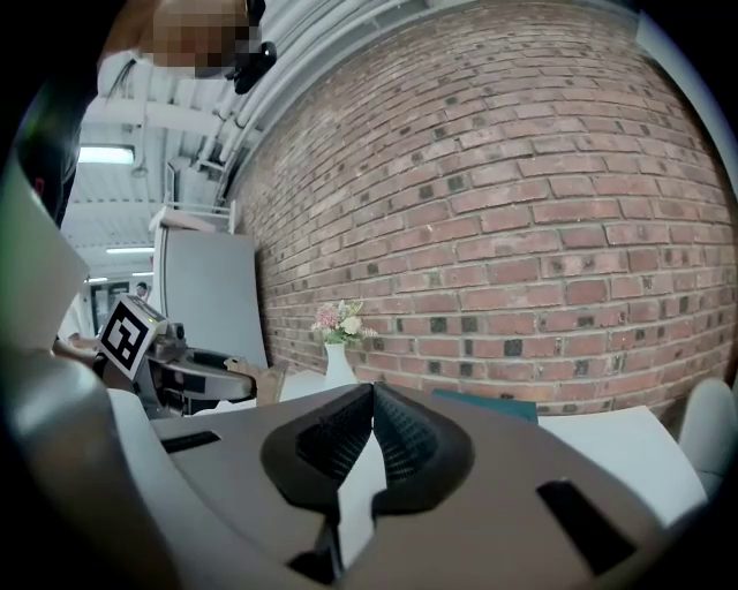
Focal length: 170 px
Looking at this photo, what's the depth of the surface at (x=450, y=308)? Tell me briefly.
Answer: The surface at (x=450, y=308) lies at roughly 42.5 cm from the camera.
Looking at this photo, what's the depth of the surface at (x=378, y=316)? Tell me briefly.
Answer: The surface at (x=378, y=316) lies at roughly 55.2 cm from the camera.
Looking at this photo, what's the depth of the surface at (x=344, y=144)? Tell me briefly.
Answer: The surface at (x=344, y=144) lies at roughly 58.2 cm from the camera.
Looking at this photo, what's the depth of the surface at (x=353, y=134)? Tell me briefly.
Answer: The surface at (x=353, y=134) lies at roughly 55.4 cm from the camera.
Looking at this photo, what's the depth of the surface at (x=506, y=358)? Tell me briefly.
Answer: The surface at (x=506, y=358) lies at roughly 34.9 cm from the camera.
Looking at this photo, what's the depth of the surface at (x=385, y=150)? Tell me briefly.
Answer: The surface at (x=385, y=150) lies at roughly 48.4 cm from the camera.
